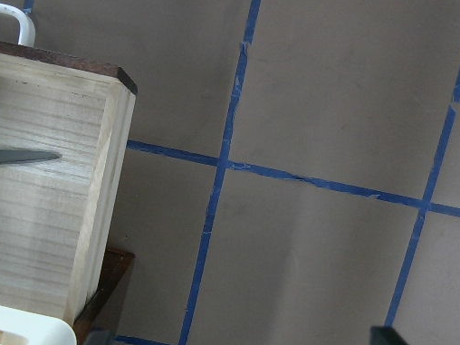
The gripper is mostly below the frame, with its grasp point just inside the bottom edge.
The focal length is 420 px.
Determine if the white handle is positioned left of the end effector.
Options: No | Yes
Yes
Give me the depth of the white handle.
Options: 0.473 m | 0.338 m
0.338 m
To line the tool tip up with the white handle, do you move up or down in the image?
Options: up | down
up
